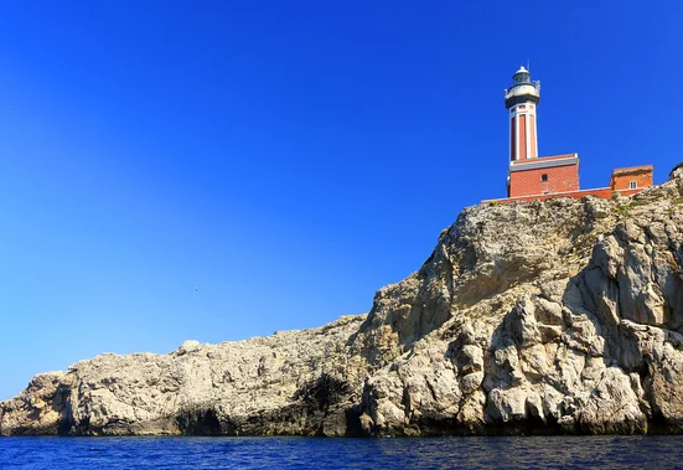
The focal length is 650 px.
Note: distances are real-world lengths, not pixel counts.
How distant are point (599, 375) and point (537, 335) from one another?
15.8 feet

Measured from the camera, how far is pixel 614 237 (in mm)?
43185

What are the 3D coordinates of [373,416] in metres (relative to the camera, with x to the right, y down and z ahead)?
(2.38, 13.37, 47.70)

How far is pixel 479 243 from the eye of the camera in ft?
183

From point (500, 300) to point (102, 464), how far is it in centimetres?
3054

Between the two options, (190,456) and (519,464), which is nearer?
(519,464)

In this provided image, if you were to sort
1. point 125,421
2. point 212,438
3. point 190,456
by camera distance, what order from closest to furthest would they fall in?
point 190,456 < point 212,438 < point 125,421

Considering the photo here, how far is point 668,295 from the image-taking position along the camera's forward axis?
3976 centimetres

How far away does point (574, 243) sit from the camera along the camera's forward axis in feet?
168

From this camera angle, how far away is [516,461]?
2745cm

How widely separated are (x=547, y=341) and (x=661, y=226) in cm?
1039

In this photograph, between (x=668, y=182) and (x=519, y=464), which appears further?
(x=668, y=182)

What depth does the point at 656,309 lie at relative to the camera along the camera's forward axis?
130ft

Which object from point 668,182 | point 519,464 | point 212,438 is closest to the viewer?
point 519,464

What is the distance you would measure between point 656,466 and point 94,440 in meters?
55.3

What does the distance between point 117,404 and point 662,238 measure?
61.3m

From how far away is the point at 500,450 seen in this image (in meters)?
32.2

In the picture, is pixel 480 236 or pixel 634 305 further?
pixel 480 236

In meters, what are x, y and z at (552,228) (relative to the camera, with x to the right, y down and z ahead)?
(17.52, -0.51, 53.91)

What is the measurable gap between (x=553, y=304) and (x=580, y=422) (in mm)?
8397

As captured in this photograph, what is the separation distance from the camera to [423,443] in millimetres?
39749

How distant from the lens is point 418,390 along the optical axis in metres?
46.5

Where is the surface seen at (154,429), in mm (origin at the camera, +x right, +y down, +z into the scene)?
(-21532, 22396, 74123)
